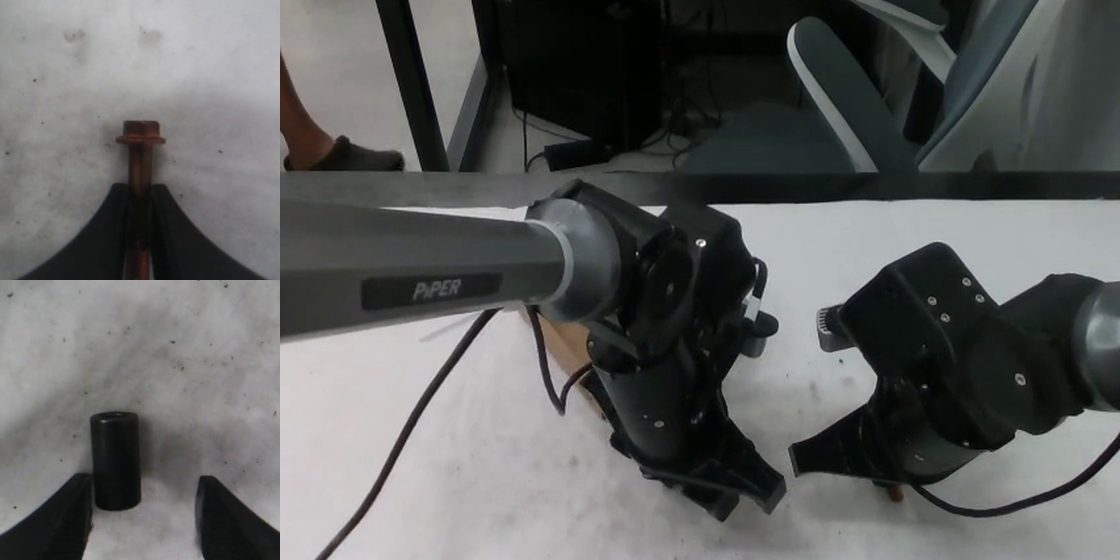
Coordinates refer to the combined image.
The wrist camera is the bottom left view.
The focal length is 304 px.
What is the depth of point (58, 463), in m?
0.12
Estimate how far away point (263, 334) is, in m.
0.12
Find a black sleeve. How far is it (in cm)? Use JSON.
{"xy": [116, 461], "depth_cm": 10.5}
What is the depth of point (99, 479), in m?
0.11
